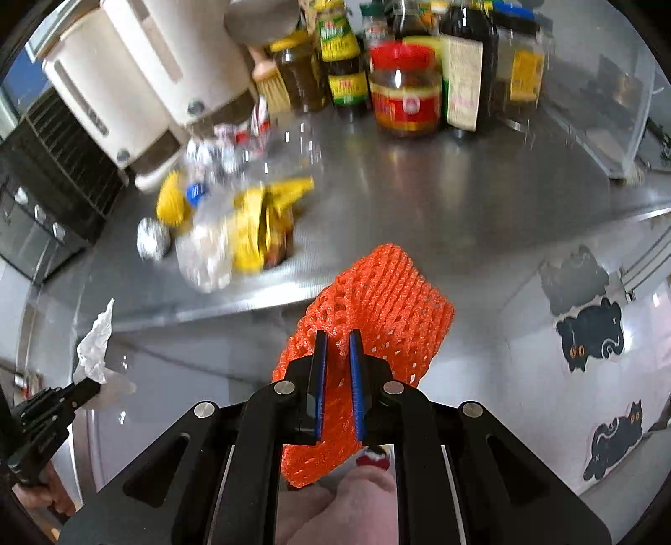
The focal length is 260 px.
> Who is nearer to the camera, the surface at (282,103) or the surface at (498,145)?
The surface at (498,145) is closer.
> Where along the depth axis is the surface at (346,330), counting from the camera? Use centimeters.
Roughly 12.7 cm from the viewpoint.
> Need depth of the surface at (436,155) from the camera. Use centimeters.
Roughly 25.4 cm.
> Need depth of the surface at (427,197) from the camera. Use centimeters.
Looks like 22.7 cm.
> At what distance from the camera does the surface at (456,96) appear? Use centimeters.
Somewhere near 21.4 cm.
